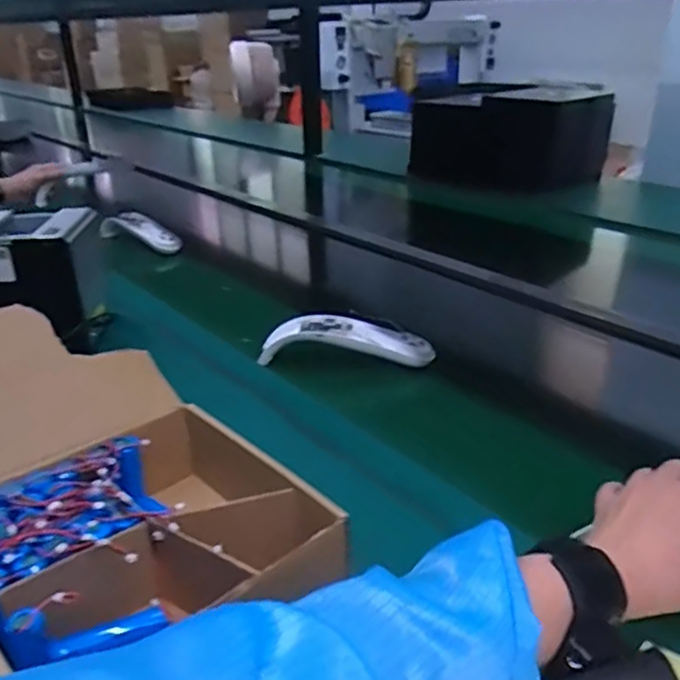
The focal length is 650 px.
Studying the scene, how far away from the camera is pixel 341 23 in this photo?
7.604 ft

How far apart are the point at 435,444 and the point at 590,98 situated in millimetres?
1066

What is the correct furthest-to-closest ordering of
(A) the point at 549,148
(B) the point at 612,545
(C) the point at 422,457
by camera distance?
(A) the point at 549,148
(C) the point at 422,457
(B) the point at 612,545

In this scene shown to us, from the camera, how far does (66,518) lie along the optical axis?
16.46 inches

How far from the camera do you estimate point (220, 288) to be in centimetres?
98.0

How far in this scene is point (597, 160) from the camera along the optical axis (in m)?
1.616

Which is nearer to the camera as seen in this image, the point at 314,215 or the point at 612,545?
the point at 612,545

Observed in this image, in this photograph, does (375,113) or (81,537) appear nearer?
(81,537)

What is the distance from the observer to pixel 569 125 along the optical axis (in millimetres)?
1505

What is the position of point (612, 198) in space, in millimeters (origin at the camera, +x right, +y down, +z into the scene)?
(688, -358, 1649)

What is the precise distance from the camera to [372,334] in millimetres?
757

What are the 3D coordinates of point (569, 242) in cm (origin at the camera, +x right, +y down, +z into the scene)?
(60.3, -25.5, 171.7)

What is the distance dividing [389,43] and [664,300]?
4.456 ft

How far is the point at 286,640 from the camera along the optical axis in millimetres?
251

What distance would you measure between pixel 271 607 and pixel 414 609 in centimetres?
6.0

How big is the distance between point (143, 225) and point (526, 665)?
1.050 metres

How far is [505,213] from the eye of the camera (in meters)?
1.638

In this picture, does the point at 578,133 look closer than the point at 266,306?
No

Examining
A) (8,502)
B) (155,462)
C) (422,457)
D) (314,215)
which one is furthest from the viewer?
(314,215)

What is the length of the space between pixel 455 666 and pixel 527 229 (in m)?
1.532

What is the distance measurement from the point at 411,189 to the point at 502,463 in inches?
40.91

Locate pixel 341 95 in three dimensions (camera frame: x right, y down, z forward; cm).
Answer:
(0.5, -95.3, 254.7)

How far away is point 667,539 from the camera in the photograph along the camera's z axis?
0.369m
